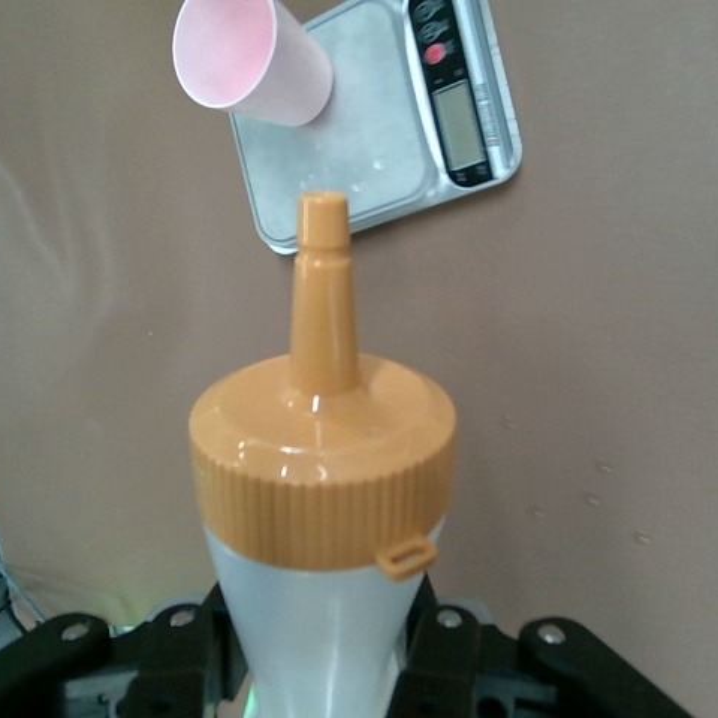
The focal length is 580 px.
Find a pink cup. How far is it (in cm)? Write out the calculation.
Position in the image: (246, 59)
Endpoints: (174, 62), (329, 62)
Size in the image = 329 - 174 = 155 px
Actual size ≈ 10.0 cm
Depth = focal length * actual size / size in the image = 580 * 10.0 / 155 = 37.4 cm
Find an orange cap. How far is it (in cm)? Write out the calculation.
Position in the image: (323, 445)
Endpoints: (308, 569), (346, 201)
Size in the image = sqrt((346 - 308)^2 + (569 - 201)^2) = 370 px
Actual size ≈ 5.9 cm
Depth = focal length * actual size / size in the image = 580 * 5.9 / 370 = 9.2 cm
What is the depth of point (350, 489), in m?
0.086
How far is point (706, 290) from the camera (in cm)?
35.5
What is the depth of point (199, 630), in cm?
11.3
